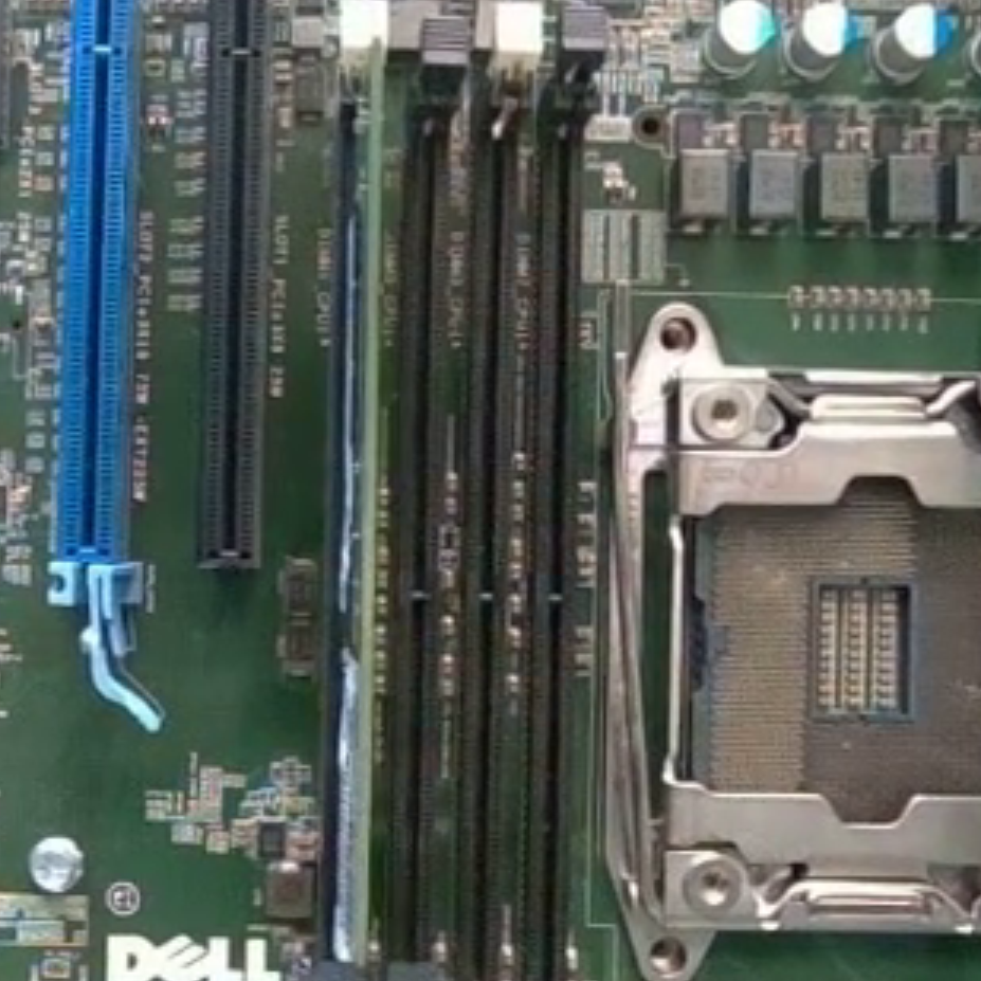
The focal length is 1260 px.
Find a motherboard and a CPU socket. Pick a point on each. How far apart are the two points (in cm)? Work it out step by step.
Motherboard: at (173, 404), depth ≈ 19.2 cm
CPU socket: at (865, 627), depth ≈ 18.8 cm
Offset in the image plane ≈ 11.0 cm
Depth offset = 19.2 - 18.8 = 0.4 cm
Distance = √(offset in the image plane² + depth offset²) = √(11.0² + 0.4²) = 11.0 cm
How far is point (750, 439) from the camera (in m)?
0.189
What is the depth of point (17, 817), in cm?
19.1
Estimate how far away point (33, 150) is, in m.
0.193
